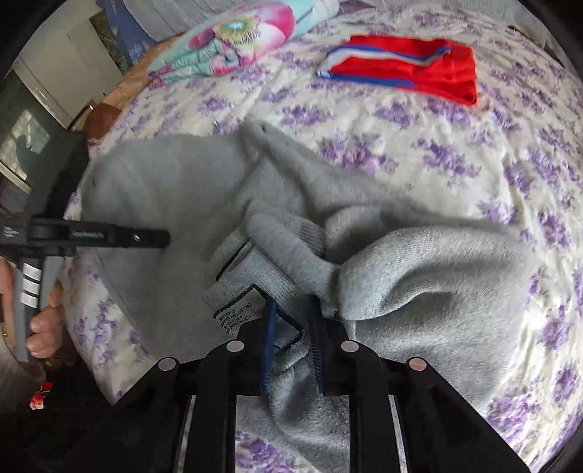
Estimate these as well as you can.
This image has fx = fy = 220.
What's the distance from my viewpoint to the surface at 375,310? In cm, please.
9.5
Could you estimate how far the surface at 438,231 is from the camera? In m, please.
0.094
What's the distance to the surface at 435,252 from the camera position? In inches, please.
3.6
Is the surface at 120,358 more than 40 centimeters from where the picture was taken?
No
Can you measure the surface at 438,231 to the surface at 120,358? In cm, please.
29.2
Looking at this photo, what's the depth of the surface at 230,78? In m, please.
0.297
